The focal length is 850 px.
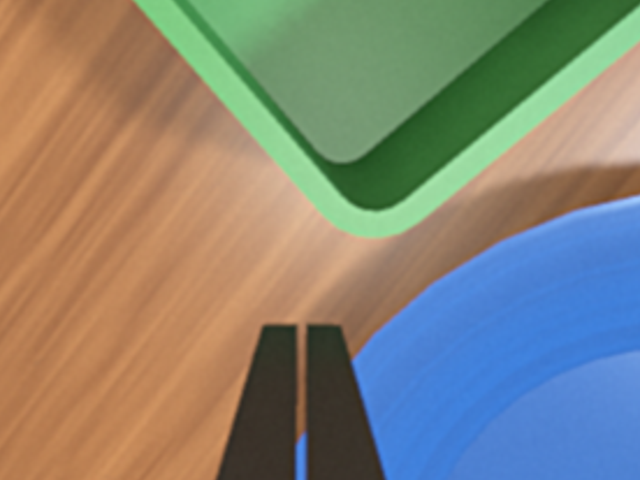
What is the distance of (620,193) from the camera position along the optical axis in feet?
0.821

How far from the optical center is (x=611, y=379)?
0.856 ft

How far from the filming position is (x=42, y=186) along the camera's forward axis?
23.5 cm

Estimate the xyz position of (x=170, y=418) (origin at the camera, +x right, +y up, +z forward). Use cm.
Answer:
(-4.5, -5.4, 25.6)

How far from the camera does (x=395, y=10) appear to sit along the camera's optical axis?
0.748 ft

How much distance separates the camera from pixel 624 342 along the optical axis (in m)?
0.257

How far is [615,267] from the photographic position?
0.241 metres

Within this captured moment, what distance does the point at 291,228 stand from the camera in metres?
0.244

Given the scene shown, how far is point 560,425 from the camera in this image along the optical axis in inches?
10.38

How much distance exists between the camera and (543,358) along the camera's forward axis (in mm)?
254
